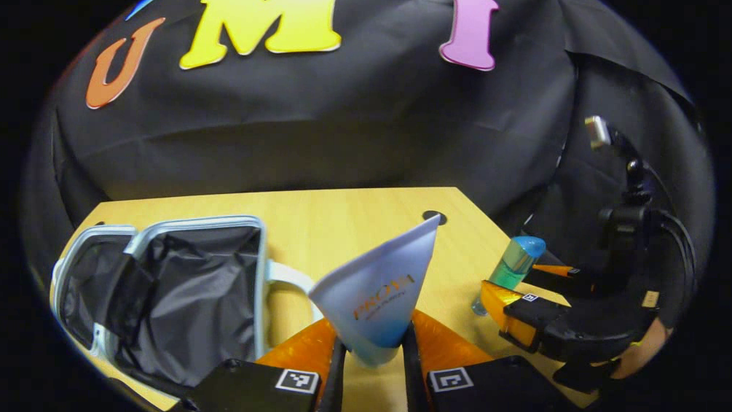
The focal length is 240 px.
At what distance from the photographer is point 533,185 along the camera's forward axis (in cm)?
56.2

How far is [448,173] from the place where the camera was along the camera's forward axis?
1.790ft

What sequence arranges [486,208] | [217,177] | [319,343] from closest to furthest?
[319,343], [217,177], [486,208]

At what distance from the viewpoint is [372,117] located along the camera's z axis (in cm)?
43.6

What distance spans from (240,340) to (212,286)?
101 mm

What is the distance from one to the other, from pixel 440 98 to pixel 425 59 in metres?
0.11

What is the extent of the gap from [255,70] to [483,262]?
57.6cm

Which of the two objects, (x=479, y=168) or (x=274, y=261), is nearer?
(x=274, y=261)

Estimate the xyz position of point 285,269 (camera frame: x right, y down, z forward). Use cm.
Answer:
(-10.3, 9.1, 27.2)

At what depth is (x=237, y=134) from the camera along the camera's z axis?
0.40 metres

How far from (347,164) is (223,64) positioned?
378 mm

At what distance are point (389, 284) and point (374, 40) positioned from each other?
0.48 meters

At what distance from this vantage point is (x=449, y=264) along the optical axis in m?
0.34

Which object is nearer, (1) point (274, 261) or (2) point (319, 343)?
(2) point (319, 343)

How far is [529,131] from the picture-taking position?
472 mm

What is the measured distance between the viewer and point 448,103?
440 millimetres

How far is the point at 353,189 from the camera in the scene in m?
0.52

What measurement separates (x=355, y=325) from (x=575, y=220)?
71.0cm

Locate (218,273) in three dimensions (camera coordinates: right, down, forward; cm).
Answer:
(-21.1, 10.5, 26.7)

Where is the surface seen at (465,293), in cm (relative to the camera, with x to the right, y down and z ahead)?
(14.0, 14.1, 28.4)

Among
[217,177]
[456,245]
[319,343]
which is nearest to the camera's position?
[319,343]

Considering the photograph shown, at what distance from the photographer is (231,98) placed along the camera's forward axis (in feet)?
1.16

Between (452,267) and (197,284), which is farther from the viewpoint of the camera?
(452,267)
